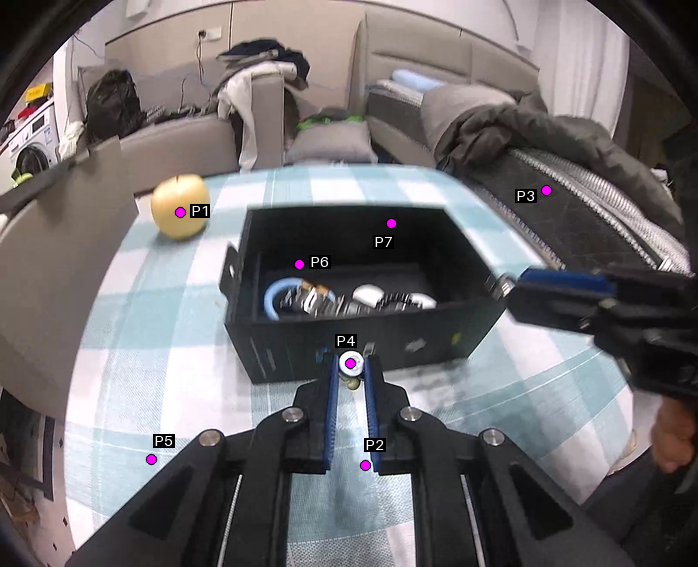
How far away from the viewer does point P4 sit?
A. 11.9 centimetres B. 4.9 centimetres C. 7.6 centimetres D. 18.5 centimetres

A

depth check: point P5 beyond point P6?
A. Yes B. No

B

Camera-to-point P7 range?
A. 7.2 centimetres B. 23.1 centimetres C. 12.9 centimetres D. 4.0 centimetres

B

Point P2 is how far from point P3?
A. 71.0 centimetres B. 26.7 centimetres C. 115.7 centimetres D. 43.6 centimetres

A

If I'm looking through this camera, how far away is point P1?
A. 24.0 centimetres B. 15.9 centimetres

A

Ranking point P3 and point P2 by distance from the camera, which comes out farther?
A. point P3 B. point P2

A

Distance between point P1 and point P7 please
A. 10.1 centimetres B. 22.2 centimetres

B

